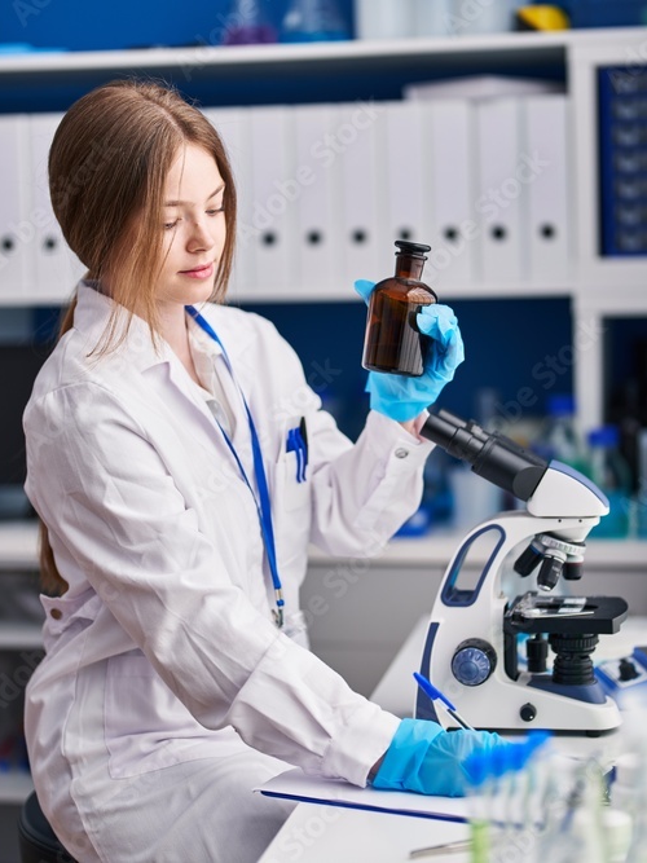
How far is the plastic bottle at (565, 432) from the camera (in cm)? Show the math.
Opposite edges: (565, 393), (567, 465)
Real size across the line of sight ≈ 14.6 cm
Apparent size = √((567 - 565)² + (465 - 393)²) = 72 px
Focal length ≈ 1290 px
Distance from the camera = focal length · real size / apparent size = 1290 · 14.6 / 72 = 261.6 cm
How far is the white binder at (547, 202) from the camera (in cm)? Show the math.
Opposite edges: (546, 95), (550, 285)
Real size across the line of sight ≈ 38.6 cm
Apparent size = √((550 - 546)² + (285 - 95)²) = 190 px
Distance from the camera = focal length · real size / apparent size = 1290 · 38.6 / 190 = 262.1 cm
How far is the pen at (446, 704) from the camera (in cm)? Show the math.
Opposite edges: (412, 672), (472, 729)
Real size across the line of sight ≈ 9.4 cm
Apparent size = √((472 - 412)² + (729 - 672)²) = 83 px
Distance from the camera = focal length · real size / apparent size = 1290 · 9.4 / 83 = 146.1 cm
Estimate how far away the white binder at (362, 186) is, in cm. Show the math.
Opposite edges: (361, 104), (368, 278)
Real size across the line of sight ≈ 36.0 cm
Apparent size = √((368 - 361)² + (278 - 104)²) = 174 px
Distance from the camera = focal length · real size / apparent size = 1290 · 36.0 / 174 = 266.9 cm
